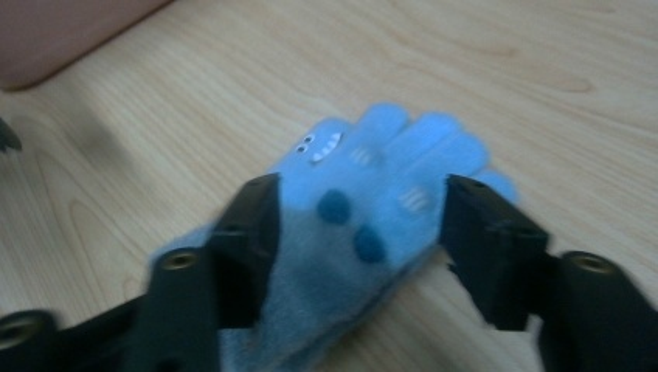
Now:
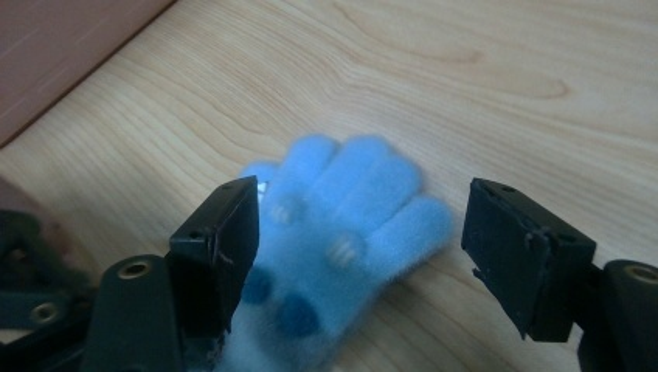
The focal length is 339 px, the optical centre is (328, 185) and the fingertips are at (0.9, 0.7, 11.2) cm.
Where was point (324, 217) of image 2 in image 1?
[399, 170]
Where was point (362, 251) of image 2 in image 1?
[433, 203]
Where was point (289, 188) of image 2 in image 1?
[368, 140]
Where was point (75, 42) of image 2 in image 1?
out of view
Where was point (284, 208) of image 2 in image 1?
[366, 153]
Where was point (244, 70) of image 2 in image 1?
[295, 39]
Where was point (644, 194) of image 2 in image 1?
[654, 174]
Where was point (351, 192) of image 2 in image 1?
[426, 155]
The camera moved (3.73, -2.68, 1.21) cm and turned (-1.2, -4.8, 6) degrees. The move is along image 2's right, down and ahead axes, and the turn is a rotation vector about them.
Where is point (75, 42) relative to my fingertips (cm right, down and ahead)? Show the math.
Same point in image 1: out of view, so can't triangulate
Depth ≈ 21.9 cm
Right of the camera ≈ -16.6 cm
Down from the camera ≈ -9.4 cm
Offset = (right, down, depth) − fingertips = (-16.6, -9.4, 21.9) − (0.9, 0.7, 11.2) = (-17.5, -10.1, 10.7) cm
Between the fingers? no
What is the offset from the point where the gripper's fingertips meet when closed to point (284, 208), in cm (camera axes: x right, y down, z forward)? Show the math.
Same point in image 1: (366, 153)
Lens distortion: small
With the camera's turn undone = (366, 153) rotated by (1.2, 4.8, -6) degrees = (391, 140)
Parallax in x = 391 − 284 = 107 px
Pixels from centre = 391 − 328 = 63 px
Depth = (focal length × move right − pixels from centre × move ahead) / parallax = (339 × 3.73 − 63 × 1.21) / 107 = (1264.47 − 76.23) / 107 = 1188.24 / 107 = 11.1 cm
Right of the camera = (x − centre x) × depth / focal length = (284 − 328) × 11.1 / 339 = -1.4 cm
Down from the camera = (y − centre y) × depth / focal length = (208 − 185) × 11.1 / 339 = 0.8 cm
Offset = (right, down, depth) − fingertips = (-1.4, 0.8, 11.1) − (0.9, 0.7, 11.2) = (-2.3, 0.1, -0.1) cm
Between the fingers? maybe
